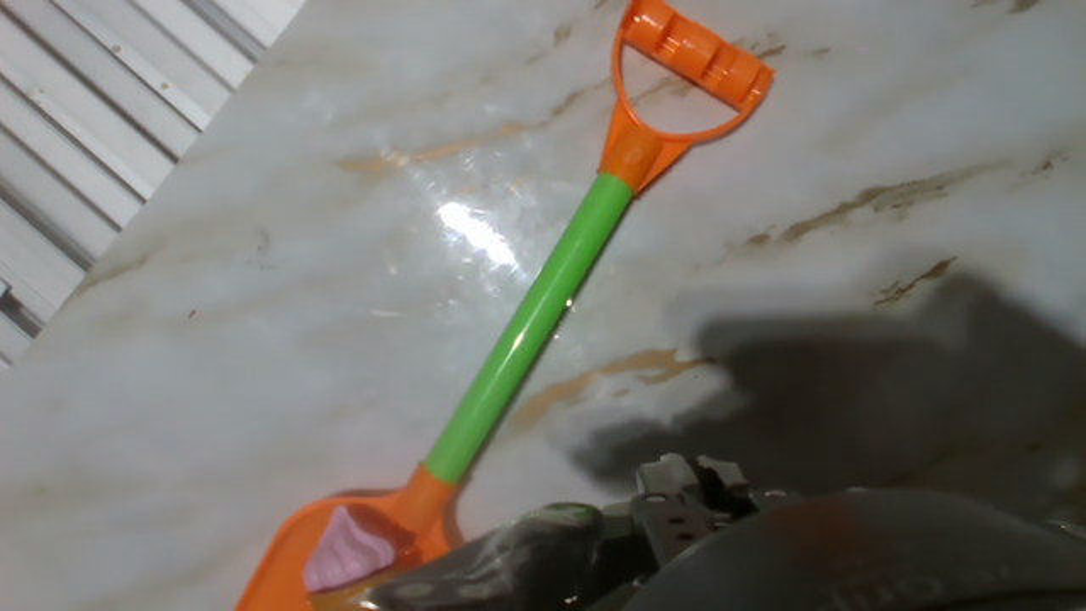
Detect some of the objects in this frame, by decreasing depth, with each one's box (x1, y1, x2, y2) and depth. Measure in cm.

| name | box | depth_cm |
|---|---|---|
| pink shell-shaped object | [304, 506, 395, 594] | 38.3 |
| orange green toy shovel | [236, 0, 772, 611] | 36.6 |

